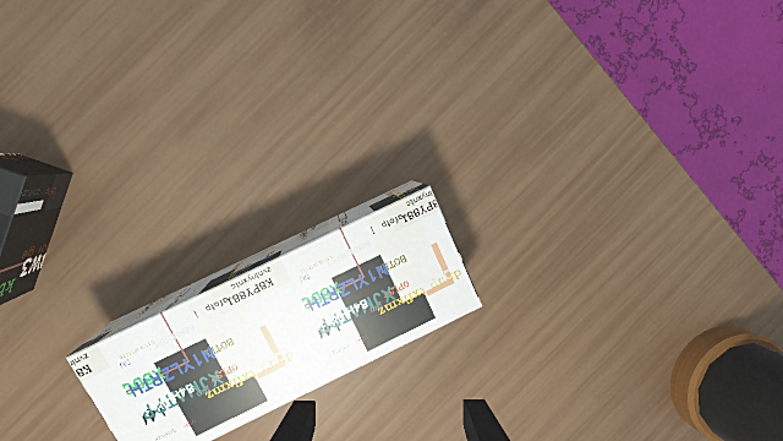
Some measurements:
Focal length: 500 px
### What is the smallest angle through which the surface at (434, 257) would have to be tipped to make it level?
0°

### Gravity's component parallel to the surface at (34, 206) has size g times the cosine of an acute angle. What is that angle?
0°

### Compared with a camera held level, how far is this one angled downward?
79°

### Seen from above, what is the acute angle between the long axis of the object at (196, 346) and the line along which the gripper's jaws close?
24°

